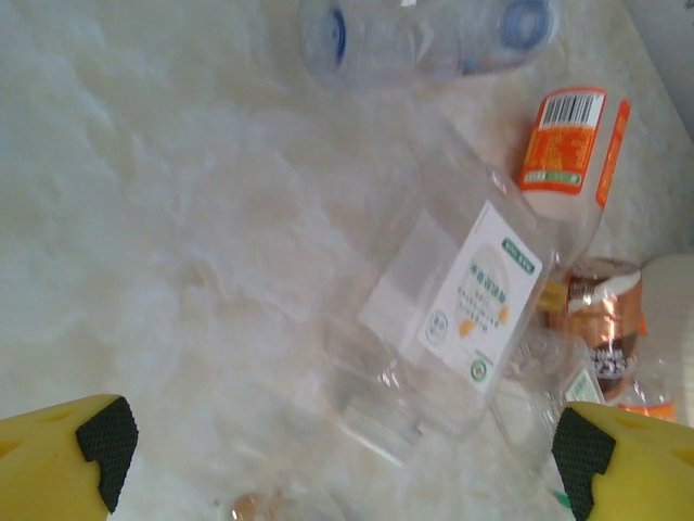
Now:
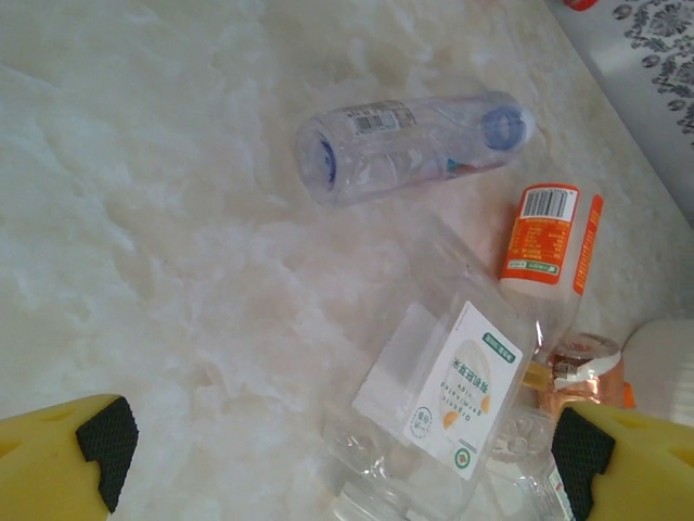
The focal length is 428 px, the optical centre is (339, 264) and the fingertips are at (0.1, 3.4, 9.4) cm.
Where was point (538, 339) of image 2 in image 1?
[556, 254]
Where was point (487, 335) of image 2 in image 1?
[507, 241]
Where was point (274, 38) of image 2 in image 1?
out of view
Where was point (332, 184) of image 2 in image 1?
[339, 61]
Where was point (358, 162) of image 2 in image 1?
[371, 30]
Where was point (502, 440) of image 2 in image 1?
[514, 362]
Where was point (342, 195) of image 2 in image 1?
[351, 72]
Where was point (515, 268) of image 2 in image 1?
[533, 180]
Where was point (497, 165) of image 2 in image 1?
[517, 64]
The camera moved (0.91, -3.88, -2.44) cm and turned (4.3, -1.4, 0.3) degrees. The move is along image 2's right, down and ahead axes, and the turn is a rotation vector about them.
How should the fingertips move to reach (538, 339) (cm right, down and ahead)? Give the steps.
Same point in image 1: (556, 254)
Lens distortion: small
With the camera's turn undone = (556, 254) rotated by (-4.3, 1.4, -0.3) degrees = (570, 285)
Disparity in y = 285 - 339 = -54 px
Pixels from centre = 285 - 264 = 21 px
Depth = (focal length × move down - pixels from centre × move ahead) / disparity = (428 × (-3.88) - 21 × (-2.44)) / (-54) = (-1660.64 - (-51.24)) / (-54) = -1609.4 / (-54) = 29.8 cm
Right of the camera = (x - centre x) × depth / focal length = (538 - 339) × 29.8 / 428 = 13.9 cm
Down from the camera = (y - centre y) × depth / focal length = (339 - 264) × 29.8 / 428 = 5.2 cm
Offset = (right, down, depth) - fingertips = (13.9, 5.2, 29.8) - (0.1, 3.4, 9.4) = (13.8, 1.8, 20.4) cm
Would closing now pinch that exact spot? no
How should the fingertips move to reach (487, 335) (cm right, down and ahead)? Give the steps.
Same point in image 1: (507, 241)
Lens distortion: small
With the camera's turn undone = (507, 241) rotated by (-4.3, 1.4, -0.3) degrees = (519, 272)
Disparity in y = 272 - 335 = -63 px
Pixels from centre = 272 - 264 = 8 px
Depth = (focal length × move down - pixels from centre × move ahead) / disparity = (428 × (-3.88) - 8 × (-2.44)) / (-63) = (-1660.64 - (-19.52)) / (-63) = -1641.12 / (-63) = 26.0 cm
Right of the camera = (x - centre x) × depth / focal length = (487 - 339) × 26.0 / 428 = 9.0 cm
Down from the camera = (y - centre y) × depth / focal length = (335 - 264) × 26.0 / 428 = 4.3 cm
Offset = (right, down, depth) - fingertips = (9.0, 4.3, 26.0) - (0.1, 3.4, 9.4) = (8.9, 0.9, 16.6) cm
Would closing now pinch that exact spot? no
